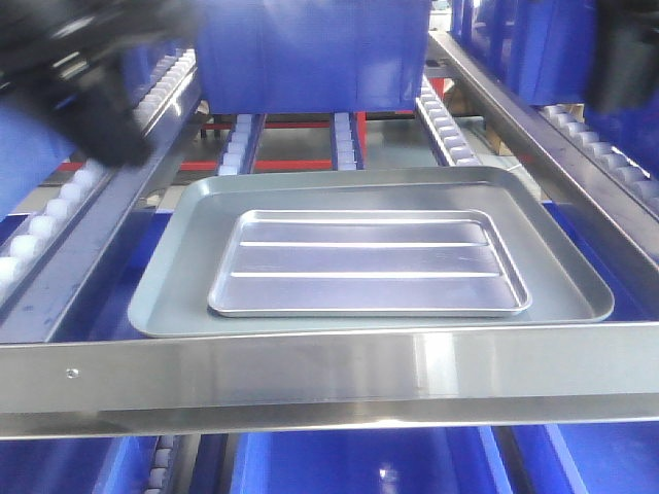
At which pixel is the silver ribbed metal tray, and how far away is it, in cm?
(272, 262), 43.3 cm
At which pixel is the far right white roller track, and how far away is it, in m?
(630, 176), 0.590 m
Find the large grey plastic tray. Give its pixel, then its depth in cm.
(240, 249), 45.1 cm
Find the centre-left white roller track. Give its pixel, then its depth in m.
(239, 153), 0.678 m
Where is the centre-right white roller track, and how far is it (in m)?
(449, 146), 0.682 m
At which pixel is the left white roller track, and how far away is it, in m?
(83, 180), 0.613 m
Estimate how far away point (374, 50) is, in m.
0.72
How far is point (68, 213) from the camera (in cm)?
55.0
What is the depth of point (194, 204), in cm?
52.8
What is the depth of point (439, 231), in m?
0.47
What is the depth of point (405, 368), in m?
0.35
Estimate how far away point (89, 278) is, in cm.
40.4
